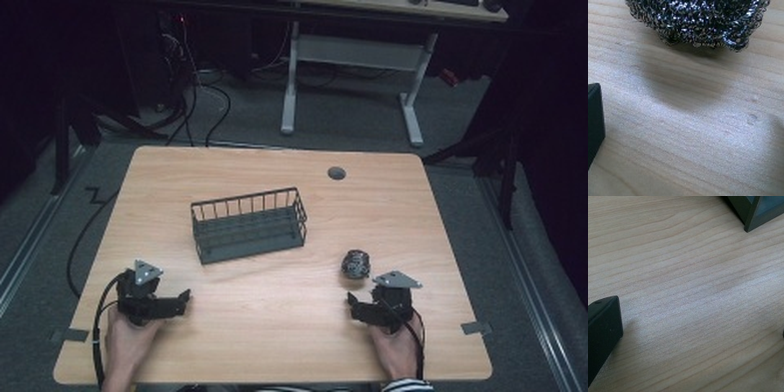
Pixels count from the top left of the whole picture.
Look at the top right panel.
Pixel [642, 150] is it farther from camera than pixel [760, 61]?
No.
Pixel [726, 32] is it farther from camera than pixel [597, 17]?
No.
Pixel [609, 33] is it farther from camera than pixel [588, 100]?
Yes.
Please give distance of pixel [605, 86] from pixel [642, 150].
Approximately 3.4 centimeters.
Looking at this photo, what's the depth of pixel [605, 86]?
Approximately 11.2 centimeters.
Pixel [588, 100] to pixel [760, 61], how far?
Approximately 8.0 centimeters.
